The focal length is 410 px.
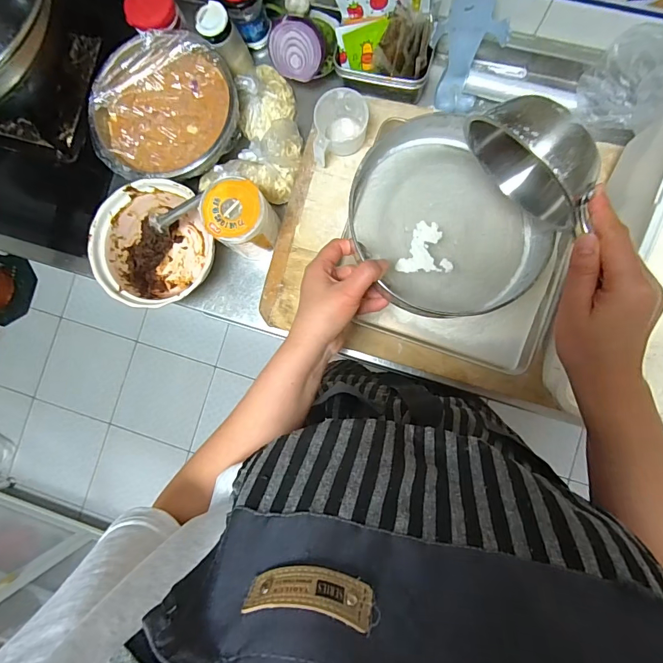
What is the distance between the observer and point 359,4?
1.778 ft

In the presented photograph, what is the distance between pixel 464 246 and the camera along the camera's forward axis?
497 mm

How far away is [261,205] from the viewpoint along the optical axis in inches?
20.31

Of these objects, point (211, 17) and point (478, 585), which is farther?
point (211, 17)

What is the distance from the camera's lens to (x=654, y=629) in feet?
0.59

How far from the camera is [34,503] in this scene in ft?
4.86

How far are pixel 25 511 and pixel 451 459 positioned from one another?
161.6cm

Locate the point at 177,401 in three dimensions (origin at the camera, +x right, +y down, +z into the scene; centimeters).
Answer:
(-54.3, 24.6, 145.2)

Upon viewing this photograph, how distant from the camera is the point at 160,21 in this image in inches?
22.89

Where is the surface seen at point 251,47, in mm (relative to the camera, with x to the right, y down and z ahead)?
(-130, -460, 650)

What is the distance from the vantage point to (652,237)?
37.0 cm

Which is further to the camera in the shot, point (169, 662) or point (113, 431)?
point (113, 431)

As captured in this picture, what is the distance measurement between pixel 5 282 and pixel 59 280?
7.33 inches

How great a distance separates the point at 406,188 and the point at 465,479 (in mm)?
393

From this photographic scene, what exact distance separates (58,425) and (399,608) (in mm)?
1676

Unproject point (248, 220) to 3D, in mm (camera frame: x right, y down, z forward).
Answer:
(-106, -142, 516)

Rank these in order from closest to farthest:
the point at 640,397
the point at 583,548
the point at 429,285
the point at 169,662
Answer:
the point at 169,662
the point at 583,548
the point at 640,397
the point at 429,285

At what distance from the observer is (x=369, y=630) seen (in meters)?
0.17

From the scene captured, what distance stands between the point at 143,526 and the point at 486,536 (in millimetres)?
219

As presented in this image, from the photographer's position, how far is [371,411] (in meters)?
0.41

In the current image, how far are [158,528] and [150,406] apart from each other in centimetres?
130.2

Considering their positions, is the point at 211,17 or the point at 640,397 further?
the point at 211,17

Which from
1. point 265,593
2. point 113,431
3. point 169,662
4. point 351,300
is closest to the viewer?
point 169,662
